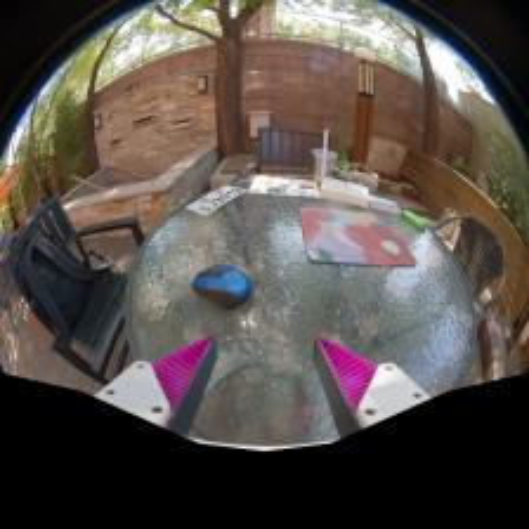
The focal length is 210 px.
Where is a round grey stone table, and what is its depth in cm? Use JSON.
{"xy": [284, 319], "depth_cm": 27.4}
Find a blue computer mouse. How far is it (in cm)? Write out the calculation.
Position in the image: (223, 286)
Edges: (213, 300), (233, 267)
Size in pixels = sqrt((233 - 213)^2 + (300 - 267)^2) = 39 px
Actual size ≈ 5.4 cm
Distance from the camera = focal length * actual size / size in pixels = 210 * 5.4 / 39 = 29.1 cm
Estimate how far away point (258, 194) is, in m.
0.57
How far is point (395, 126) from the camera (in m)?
2.47
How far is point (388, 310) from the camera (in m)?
0.28
